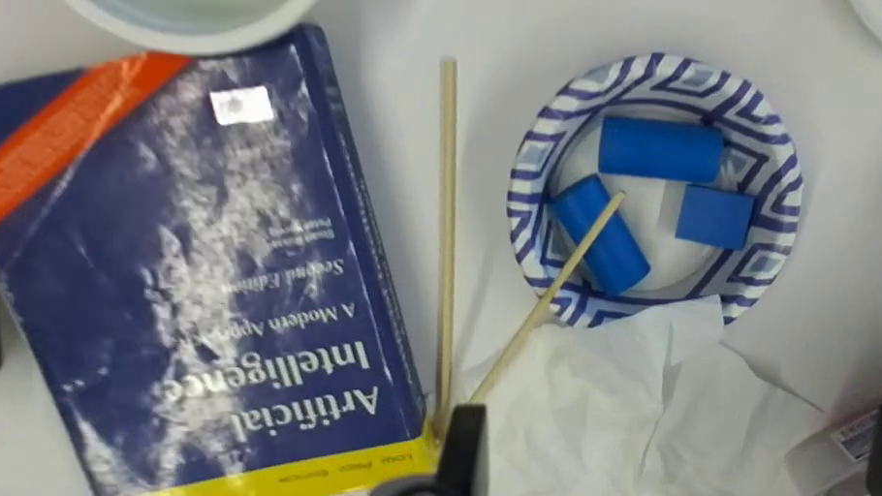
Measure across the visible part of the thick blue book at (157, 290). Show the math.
True size ≈ 18.3 cm
Edges: (21, 327), (377, 232)
Size in the image = sqrt((377 - 21)^2 + (327 - 232)^2) = 368 px
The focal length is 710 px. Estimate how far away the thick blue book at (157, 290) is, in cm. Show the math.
Depth = focal length * true size / size in the image = 710 * 18.3 / 368 = 35.3 cm
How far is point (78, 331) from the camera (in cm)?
35.9
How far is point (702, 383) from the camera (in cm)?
43.8
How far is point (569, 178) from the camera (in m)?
0.389
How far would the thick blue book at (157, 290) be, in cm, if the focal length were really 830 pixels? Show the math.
Depth = focal length * true size / size in the image = 830 * 18.3 / 368 = 41.3 cm
